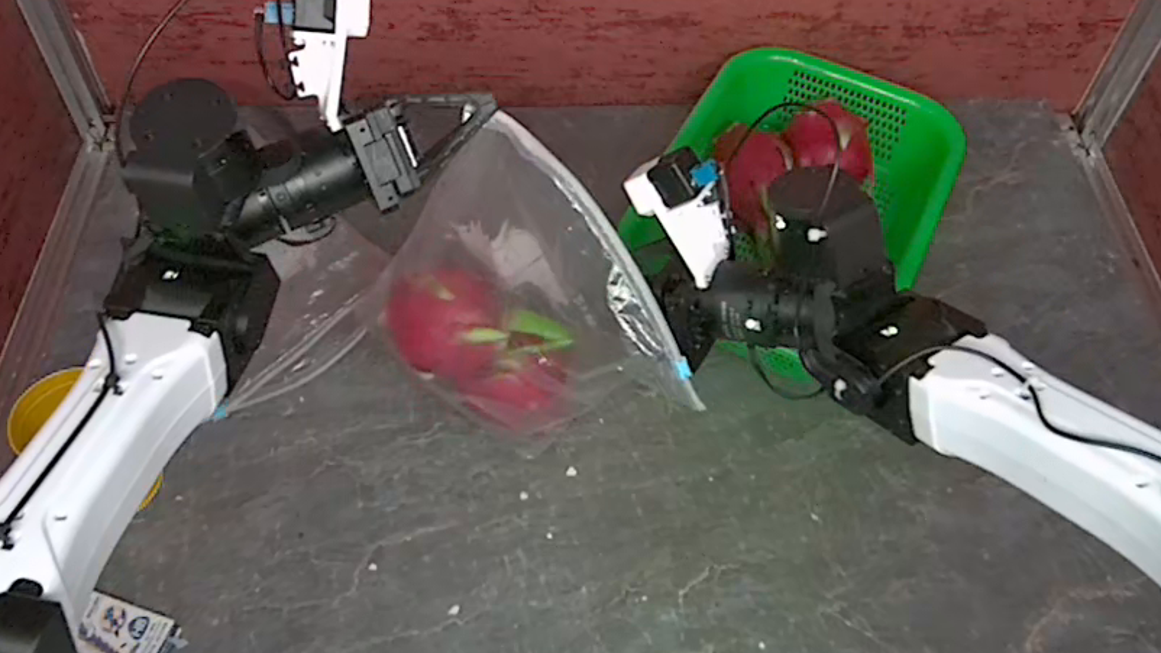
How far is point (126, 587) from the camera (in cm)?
88.4
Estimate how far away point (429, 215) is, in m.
0.769
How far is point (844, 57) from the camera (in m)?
1.192
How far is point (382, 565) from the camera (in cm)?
89.8
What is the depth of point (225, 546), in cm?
90.8
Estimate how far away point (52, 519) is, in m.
0.466
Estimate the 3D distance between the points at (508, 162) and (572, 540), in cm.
37.6
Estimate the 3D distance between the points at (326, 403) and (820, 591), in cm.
47.5
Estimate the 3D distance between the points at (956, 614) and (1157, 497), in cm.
44.5
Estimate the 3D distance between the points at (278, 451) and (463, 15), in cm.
50.0
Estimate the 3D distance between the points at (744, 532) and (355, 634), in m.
0.342
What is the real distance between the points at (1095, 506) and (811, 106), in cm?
68.0
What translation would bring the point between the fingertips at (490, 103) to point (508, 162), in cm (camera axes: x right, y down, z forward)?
1.2, 3.8, 2.3
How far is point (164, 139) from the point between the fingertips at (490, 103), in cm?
21.4
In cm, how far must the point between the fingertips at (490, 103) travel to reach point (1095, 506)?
41.8
